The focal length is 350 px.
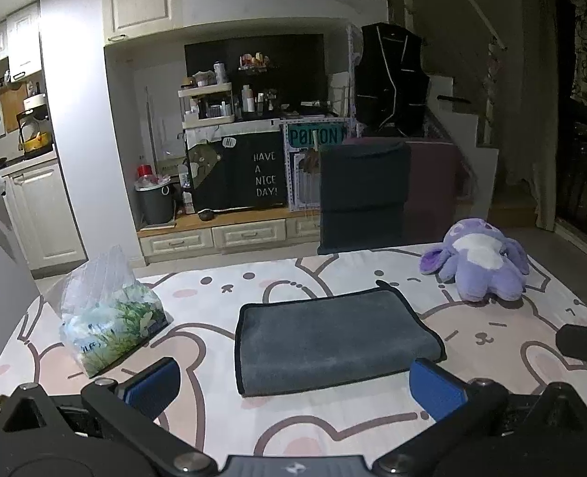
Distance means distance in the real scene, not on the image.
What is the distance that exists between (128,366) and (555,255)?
2.797m

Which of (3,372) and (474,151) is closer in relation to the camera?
(3,372)

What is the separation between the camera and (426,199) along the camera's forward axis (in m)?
2.074

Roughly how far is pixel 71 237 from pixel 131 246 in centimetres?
48.4

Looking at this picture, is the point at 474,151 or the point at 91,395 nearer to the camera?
the point at 91,395

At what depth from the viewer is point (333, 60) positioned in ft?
7.124

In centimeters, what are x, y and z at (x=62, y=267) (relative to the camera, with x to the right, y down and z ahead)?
(-173.4, 17.0, 219.9)

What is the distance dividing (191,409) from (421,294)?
44.5 centimetres

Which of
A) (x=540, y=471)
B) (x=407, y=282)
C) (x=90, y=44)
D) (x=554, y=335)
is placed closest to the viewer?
(x=540, y=471)

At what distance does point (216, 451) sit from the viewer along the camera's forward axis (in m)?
0.352

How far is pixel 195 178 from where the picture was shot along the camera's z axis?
218.7 centimetres

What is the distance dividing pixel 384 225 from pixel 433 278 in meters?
0.815

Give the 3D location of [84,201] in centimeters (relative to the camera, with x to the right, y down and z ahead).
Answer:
(-137.5, -28.0, 199.8)

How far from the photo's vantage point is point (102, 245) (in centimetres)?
215.5

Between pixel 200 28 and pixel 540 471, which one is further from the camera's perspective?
pixel 200 28

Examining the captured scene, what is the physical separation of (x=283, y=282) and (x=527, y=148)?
303.8 centimetres

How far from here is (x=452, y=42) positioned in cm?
189.0

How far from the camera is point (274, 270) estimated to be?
71.2cm

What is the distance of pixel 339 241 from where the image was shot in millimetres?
1439

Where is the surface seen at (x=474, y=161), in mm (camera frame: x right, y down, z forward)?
(1318, -597, 2270)

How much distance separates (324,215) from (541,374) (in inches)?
41.13

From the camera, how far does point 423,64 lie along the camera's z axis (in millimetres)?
1944

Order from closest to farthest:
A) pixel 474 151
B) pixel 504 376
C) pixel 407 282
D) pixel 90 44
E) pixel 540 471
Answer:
pixel 540 471 < pixel 504 376 < pixel 407 282 < pixel 90 44 < pixel 474 151
